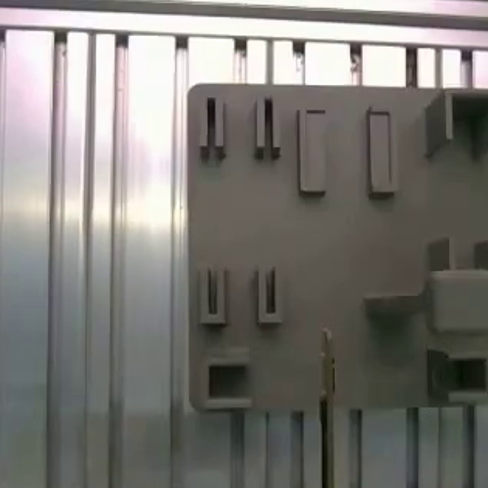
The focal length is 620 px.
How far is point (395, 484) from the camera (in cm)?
41.5
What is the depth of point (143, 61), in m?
0.412
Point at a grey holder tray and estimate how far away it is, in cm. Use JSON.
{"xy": [341, 202], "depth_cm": 41.1}
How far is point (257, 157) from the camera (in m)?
0.407
